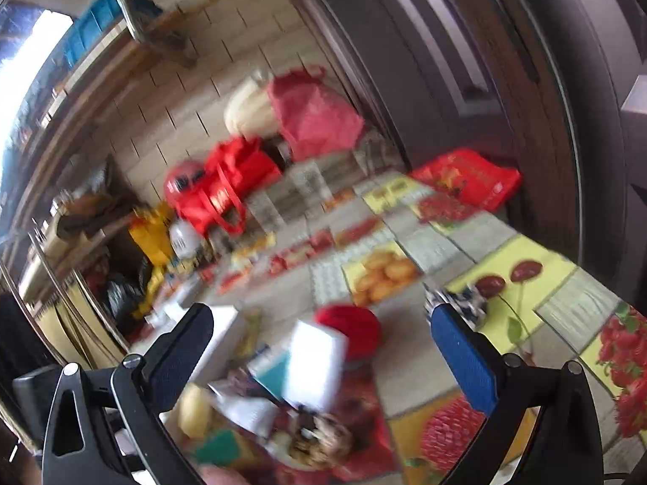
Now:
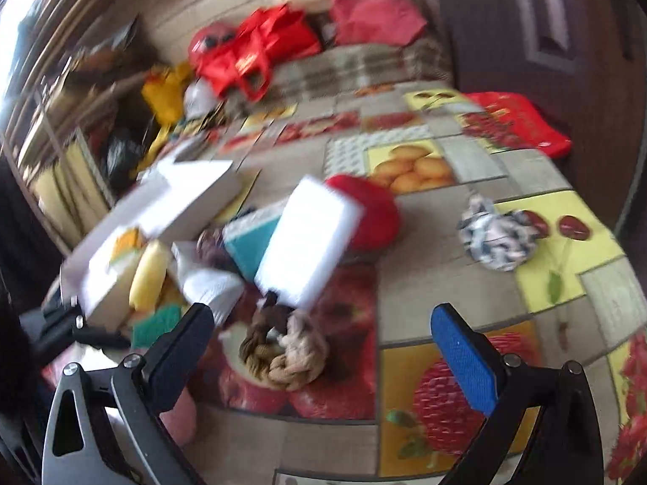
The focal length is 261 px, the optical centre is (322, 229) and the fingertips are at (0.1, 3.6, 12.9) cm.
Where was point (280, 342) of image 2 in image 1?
[313, 436]
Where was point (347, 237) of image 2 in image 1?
[343, 355]
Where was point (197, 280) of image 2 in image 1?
[239, 408]
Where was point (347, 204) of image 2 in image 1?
[336, 337]
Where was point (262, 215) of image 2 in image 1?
[277, 354]
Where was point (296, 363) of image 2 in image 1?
[329, 447]
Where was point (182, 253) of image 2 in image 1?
[219, 391]
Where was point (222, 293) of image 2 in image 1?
[262, 416]
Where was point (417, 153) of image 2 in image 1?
[385, 258]
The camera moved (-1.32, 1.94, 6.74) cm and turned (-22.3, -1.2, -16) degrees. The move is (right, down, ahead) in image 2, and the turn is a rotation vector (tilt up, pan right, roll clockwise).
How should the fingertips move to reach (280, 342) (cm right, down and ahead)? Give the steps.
Match in image 1: (313, 436)
Lens distortion: too large to triangulate
Depth by eye: about 13.6 cm
Right of the camera: about -2.4 cm
Down from the camera: about 6.4 cm
Offset = (right, down, depth) - fingertips = (-2.4, 6.4, 13.6) - (0.1, 3.6, 12.9) = (-2.5, 2.8, 0.7) cm
Between the fingers? no
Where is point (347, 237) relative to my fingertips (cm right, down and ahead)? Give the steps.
Match in image 1: (343, 355)
Lens distortion: too large to triangulate
Depth by eye: about 15.3 cm
Right of the camera = (x - centre x) * depth / focal length = (347 - 322) * 15.3 / 261 = 1.5 cm
Down from the camera = (y - centre y) * depth / focal length = (237 - 229) * 15.3 / 261 = 0.5 cm
Offset = (right, down, depth) - fingertips = (1.5, 0.5, 15.3) - (0.1, 3.6, 12.9) = (1.4, -3.1, 2.4) cm
Between the fingers? no
